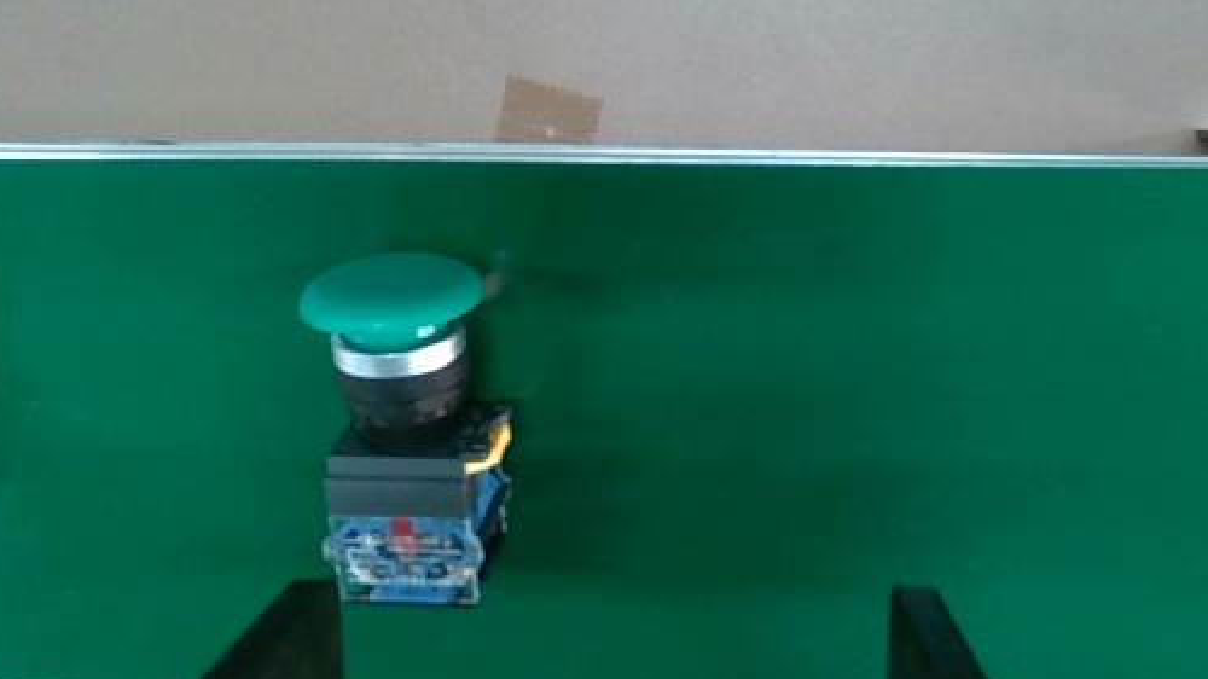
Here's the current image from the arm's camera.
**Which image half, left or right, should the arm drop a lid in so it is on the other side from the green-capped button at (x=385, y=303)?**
right

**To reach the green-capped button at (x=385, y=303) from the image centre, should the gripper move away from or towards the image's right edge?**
away from

